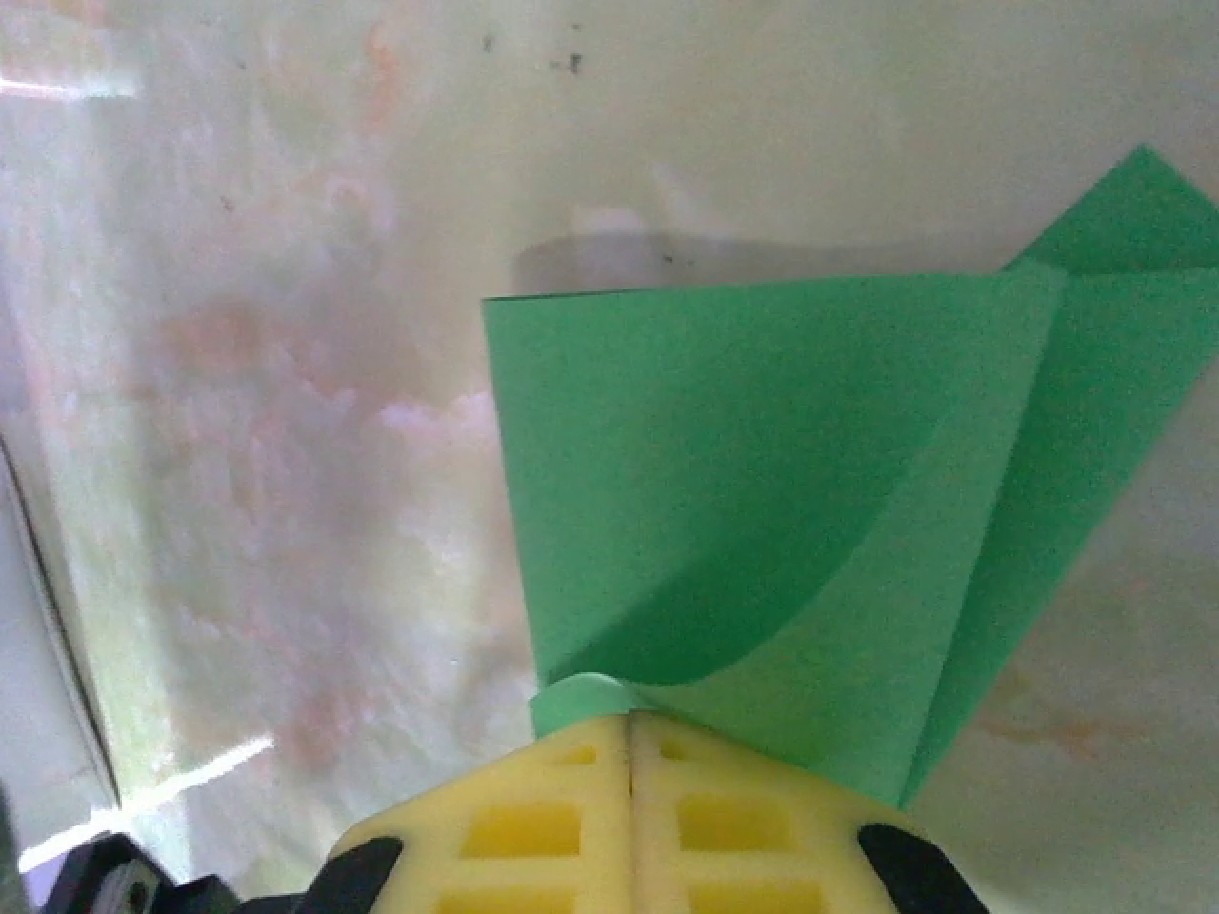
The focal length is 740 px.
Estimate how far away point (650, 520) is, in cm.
10.2
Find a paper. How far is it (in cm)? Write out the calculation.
Location: (797, 513)
Edge pixels: (833, 280), (942, 751)
Size in pixels = sqrt((942 - 833)**2 + (751 - 280)**2) = 483 px
Physical size ~ 5.4 cm
Distance = focal length * physical size / size in pixels = 740 * 5.4 / 483 = 8.3 cm
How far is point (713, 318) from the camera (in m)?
0.088
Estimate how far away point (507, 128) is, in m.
0.104
